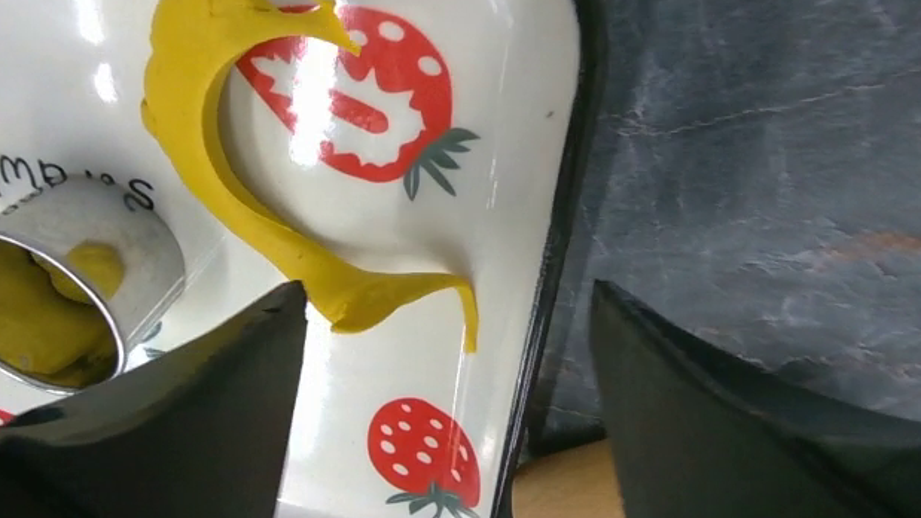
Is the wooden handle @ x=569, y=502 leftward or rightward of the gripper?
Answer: right
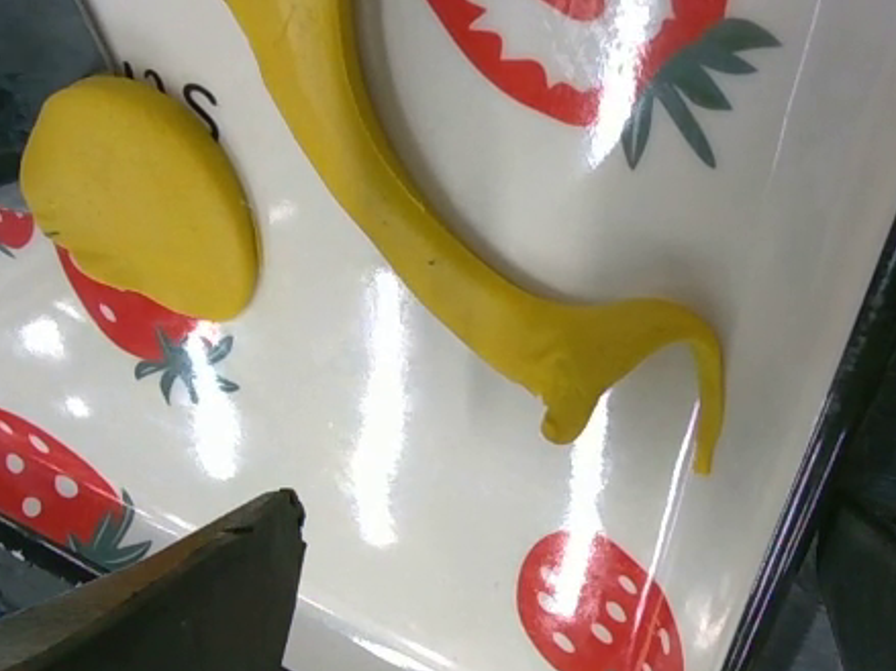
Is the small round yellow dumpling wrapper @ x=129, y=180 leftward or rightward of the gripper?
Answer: left
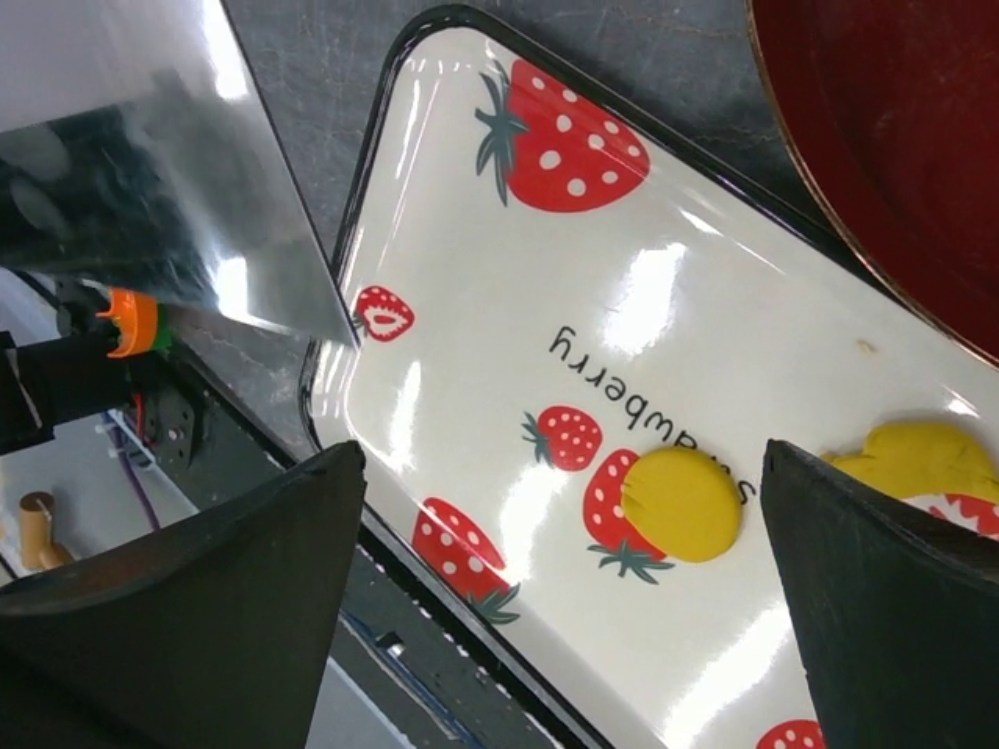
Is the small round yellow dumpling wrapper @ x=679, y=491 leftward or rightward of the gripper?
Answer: right
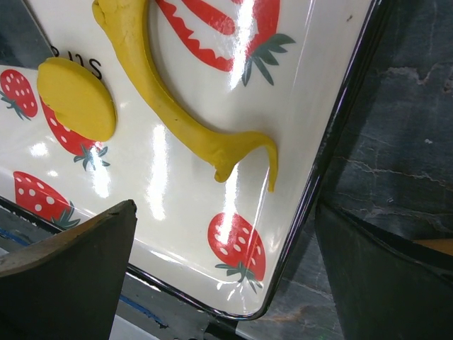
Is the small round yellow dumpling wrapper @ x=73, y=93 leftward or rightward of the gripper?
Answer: left
